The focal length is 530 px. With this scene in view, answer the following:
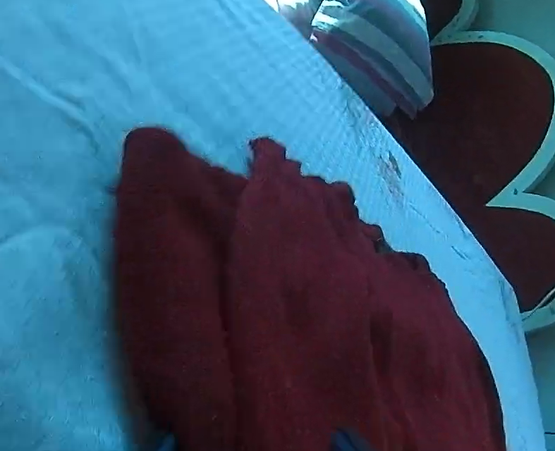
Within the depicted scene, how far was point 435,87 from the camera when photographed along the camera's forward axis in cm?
168.1

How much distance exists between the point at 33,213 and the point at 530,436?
0.837 m

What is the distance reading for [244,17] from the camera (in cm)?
31.7

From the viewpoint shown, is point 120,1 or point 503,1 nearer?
point 120,1

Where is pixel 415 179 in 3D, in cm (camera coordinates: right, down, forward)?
(15.1, -5.4, 56.9)

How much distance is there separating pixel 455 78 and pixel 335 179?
149.6 cm

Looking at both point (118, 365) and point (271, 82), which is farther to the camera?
point (271, 82)

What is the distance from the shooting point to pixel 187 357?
0.459 feet

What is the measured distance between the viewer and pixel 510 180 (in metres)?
1.437

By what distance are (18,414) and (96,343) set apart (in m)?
0.032

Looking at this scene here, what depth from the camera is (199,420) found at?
0.132 metres

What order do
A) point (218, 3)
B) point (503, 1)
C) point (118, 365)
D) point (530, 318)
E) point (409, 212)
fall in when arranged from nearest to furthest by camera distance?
1. point (118, 365)
2. point (218, 3)
3. point (409, 212)
4. point (530, 318)
5. point (503, 1)

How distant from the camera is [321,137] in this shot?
0.352 metres

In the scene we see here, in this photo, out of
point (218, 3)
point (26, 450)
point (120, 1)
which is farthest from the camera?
point (218, 3)

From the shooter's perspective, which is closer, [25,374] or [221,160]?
[25,374]

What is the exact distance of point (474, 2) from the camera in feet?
5.658

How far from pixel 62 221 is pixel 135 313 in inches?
1.30

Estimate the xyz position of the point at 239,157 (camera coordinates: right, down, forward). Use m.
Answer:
(-0.017, -0.031, 0.236)

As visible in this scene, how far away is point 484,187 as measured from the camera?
4.847 ft

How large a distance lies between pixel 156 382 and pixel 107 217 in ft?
0.172

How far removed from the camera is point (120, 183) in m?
0.159

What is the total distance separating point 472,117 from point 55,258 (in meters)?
1.631

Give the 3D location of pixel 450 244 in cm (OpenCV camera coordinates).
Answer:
(21.0, 1.8, 61.9)
